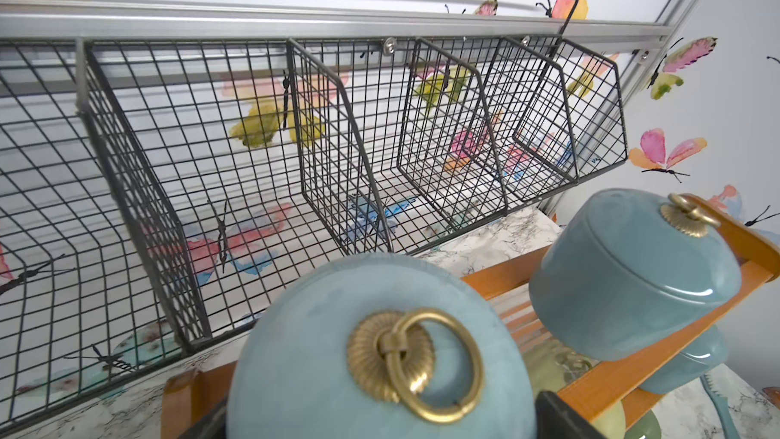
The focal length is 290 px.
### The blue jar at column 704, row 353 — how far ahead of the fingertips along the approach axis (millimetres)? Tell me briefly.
138 mm in the pointing direction.

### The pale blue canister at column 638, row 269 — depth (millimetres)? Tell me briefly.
About 142 mm from the camera.

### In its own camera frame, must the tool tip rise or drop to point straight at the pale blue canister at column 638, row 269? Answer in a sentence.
Head up to aim at the pale blue canister at column 638, row 269.

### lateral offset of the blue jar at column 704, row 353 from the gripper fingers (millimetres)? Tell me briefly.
304 mm right or so.

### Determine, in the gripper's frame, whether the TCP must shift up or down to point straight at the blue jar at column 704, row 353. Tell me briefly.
It's down in the gripper's frame.

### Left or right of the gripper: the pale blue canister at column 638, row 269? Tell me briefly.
Confirmed: right.

